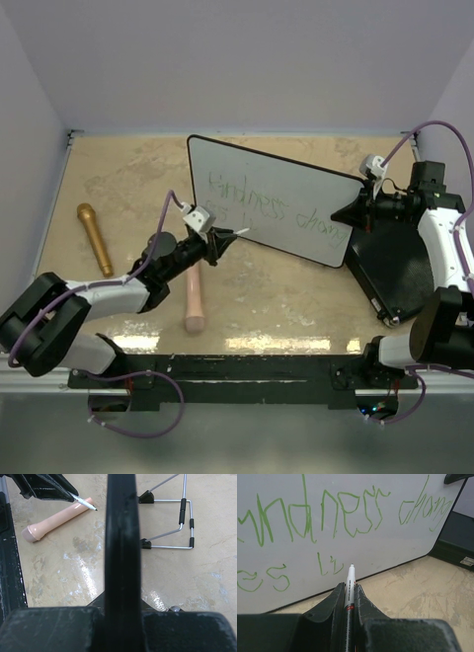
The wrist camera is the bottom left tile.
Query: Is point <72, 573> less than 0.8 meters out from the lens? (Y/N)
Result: Y
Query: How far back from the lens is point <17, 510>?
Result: 527 millimeters
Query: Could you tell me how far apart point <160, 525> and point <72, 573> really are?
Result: 272 millimeters
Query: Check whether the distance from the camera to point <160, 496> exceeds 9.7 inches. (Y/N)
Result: Y
